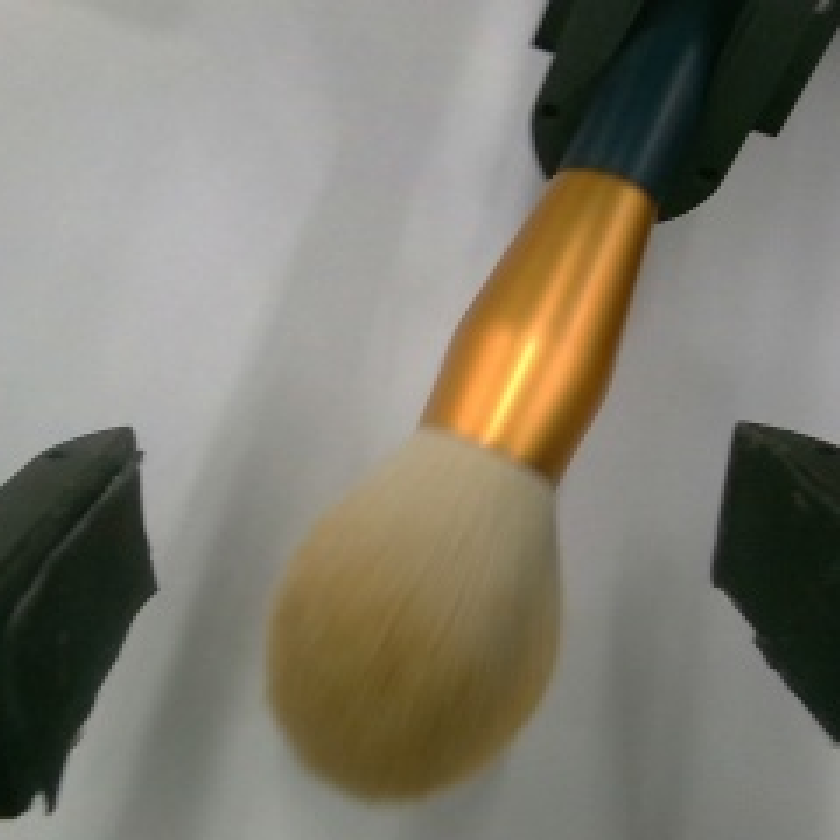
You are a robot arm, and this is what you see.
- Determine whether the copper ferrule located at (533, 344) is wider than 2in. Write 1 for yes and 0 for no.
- 0
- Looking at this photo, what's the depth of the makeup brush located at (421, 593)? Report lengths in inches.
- 3.8in
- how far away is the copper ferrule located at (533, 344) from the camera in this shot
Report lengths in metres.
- 0.108m
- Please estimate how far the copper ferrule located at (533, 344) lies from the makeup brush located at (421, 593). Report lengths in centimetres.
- 3.8cm
